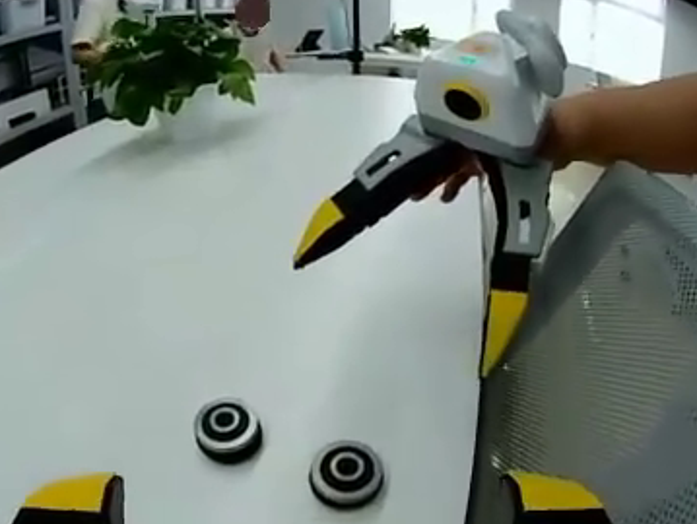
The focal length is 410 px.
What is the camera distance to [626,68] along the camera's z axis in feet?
12.37

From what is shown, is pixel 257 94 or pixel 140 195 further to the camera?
pixel 257 94

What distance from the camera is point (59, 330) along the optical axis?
31.9 cm

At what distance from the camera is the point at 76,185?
0.64m

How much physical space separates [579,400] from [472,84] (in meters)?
0.20

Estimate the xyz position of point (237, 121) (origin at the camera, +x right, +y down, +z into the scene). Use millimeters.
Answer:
(-267, -349, 948)

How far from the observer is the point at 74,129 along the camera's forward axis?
213.3cm

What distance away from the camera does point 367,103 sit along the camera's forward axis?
112.1cm

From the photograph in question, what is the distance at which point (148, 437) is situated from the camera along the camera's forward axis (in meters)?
0.24

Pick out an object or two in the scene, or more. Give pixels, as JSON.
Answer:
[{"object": "mesh chair", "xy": [688, 400]}]

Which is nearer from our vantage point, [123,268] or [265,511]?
[265,511]

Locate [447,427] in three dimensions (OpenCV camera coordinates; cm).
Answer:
(6.9, 11.2, 25.9)

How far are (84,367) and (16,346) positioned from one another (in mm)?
100

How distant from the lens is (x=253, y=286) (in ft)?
1.27

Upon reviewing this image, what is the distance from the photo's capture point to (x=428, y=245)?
18.09 inches

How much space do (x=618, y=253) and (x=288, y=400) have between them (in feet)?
0.84

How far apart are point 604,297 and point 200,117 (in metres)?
0.81

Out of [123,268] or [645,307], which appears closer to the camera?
[645,307]
